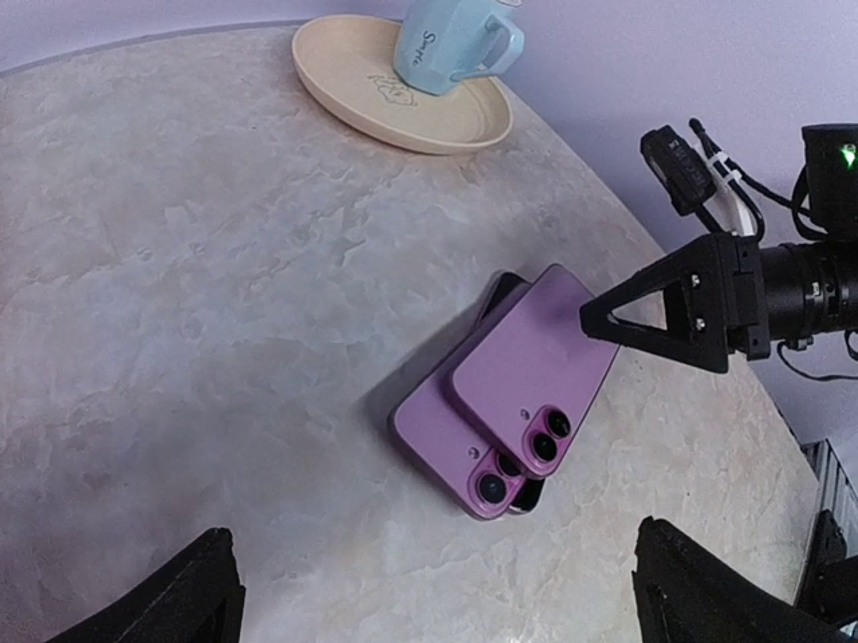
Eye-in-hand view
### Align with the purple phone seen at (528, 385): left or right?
My answer: right.

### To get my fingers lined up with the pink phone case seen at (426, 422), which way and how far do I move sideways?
2 millimetres to the left, more or less.

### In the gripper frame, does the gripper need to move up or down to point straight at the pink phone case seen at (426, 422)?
Shift down.

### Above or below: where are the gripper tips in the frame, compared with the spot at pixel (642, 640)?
In the frame, the gripper tips are above the spot at pixel (642, 640).

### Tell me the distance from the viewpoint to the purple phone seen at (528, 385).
It's about 237 millimetres away.

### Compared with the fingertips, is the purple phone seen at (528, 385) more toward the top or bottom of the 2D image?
The purple phone seen at (528, 385) is closer to the top edge than the fingertips.

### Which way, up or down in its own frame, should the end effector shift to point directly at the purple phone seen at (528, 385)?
It's down in the gripper's frame.

